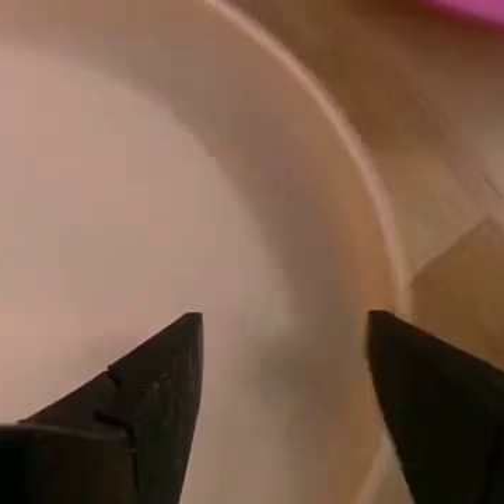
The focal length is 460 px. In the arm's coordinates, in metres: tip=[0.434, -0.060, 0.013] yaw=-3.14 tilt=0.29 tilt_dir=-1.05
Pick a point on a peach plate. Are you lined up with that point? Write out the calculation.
Peach plate: pixel (0, 210)
Spot straight below the gripper: (294, 313)
Offset right in the image ≈ -0.085 m
Offset up in the image ≈ 0.027 m
Image right, in the arm's axes = (cos(yaw), sin(yaw)) = (cos(-3.14), sin(-3.14)) = (-1.000, -0.002)
Image up, in the arm's axes = (-sin(yaw), cos(yaw)) = (0.002, -1.000)
Move = offset right * image right + offset up * image up = -0.085 * (-1.000, -0.002) + 0.027 * (0.002, -1.000) = (0.085, -0.027) m
Goal = tip + move = (0.434, -0.060) + (0.085, -0.027) = (0.519, -0.087) m
Distance to move = sqrt(0.085^2 + (-0.027)^2) = 0.089 m
Lined up (within 0.02 m)? 0.089 >= 0.02, so no
